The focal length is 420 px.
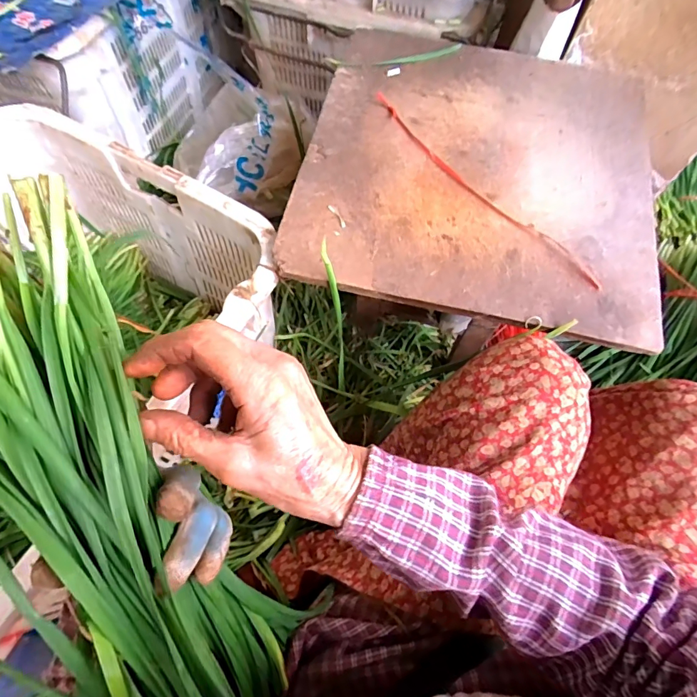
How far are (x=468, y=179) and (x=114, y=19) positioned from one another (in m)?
0.651

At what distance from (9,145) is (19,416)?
0.561 metres

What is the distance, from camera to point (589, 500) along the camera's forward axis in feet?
1.452

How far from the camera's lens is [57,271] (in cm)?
20.7

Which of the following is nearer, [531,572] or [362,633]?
[531,572]

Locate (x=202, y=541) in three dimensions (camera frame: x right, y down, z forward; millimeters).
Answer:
(-89, 118, 256)

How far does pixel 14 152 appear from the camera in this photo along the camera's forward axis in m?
0.576

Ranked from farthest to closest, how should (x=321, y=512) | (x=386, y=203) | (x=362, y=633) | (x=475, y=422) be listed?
1. (x=386, y=203)
2. (x=475, y=422)
3. (x=362, y=633)
4. (x=321, y=512)

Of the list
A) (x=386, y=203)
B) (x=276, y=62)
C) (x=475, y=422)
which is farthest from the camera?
(x=276, y=62)

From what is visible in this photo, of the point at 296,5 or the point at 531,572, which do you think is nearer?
the point at 531,572

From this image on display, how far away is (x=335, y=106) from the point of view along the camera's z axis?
547 millimetres

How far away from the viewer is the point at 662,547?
0.384m

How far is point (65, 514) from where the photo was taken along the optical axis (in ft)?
0.717

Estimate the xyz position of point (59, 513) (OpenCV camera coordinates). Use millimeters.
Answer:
(-150, 86, 217)

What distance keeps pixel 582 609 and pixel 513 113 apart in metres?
0.561

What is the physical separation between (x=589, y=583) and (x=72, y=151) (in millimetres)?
745

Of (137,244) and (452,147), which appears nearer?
(452,147)

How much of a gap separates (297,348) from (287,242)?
0.240m

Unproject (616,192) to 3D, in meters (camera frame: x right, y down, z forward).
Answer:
(0.325, -0.189, 0.509)

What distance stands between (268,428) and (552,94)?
0.612 meters

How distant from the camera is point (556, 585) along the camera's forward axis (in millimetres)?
240

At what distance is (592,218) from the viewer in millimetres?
493

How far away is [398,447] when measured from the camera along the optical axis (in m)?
0.480
